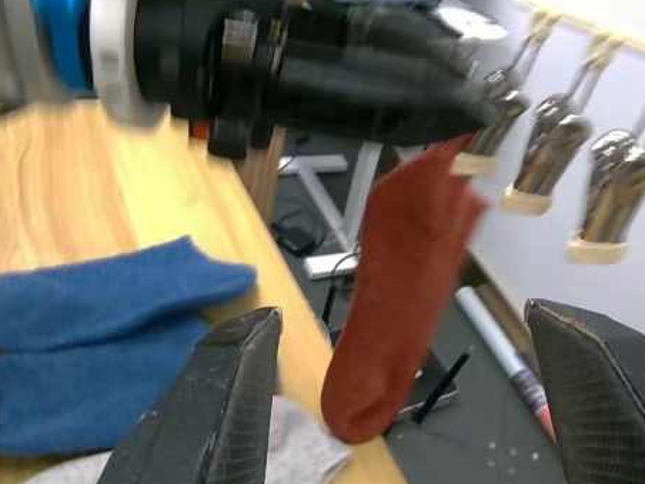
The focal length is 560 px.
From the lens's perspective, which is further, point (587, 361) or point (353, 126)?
point (353, 126)

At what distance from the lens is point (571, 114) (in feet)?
0.640

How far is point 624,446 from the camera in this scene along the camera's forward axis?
0.065 metres

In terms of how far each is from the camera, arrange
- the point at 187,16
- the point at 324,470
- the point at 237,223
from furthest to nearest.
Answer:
the point at 237,223, the point at 324,470, the point at 187,16

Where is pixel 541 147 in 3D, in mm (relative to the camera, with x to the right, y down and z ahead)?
(80, -34, 201)

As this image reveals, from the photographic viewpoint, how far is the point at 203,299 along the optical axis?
407 mm

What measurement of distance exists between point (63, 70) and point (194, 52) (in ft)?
0.155

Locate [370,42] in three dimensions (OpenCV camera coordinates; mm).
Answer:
(16, -66, 187)

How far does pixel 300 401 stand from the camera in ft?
1.184

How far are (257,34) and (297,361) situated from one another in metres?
0.263

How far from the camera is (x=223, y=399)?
0.230 ft

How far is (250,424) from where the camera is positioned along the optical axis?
0.256 ft

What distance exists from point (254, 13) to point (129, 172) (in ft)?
1.303

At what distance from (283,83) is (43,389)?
0.249 metres

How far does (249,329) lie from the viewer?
0.088 meters

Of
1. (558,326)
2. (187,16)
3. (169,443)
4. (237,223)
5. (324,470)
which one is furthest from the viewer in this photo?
(237,223)

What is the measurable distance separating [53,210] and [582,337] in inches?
18.80

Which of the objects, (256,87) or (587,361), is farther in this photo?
(256,87)

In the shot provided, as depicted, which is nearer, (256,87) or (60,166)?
(256,87)

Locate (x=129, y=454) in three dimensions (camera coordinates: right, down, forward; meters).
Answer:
(-0.022, 0.024, 0.064)

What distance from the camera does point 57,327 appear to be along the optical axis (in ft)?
1.207

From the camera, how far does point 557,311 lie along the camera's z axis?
0.093 meters

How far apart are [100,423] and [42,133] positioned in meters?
0.350
